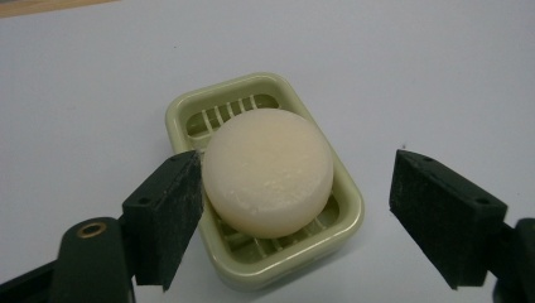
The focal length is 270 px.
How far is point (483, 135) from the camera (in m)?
0.209
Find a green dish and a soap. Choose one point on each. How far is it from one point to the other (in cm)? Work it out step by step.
Green dish: at (346, 221), depth: about 13.9 cm
Soap: at (268, 172), depth: about 13.1 cm
Offset in the image plane: about 4.7 cm
Depth offset = 13.9 - 13.1 = 0.8 cm
Total distance = sqrt(offset in the image plane^2 + depth offset^2) = sqrt(4.7^2 + 0.8^2) = 4.8 cm
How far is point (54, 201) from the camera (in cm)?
17.1
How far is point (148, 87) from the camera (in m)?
0.221
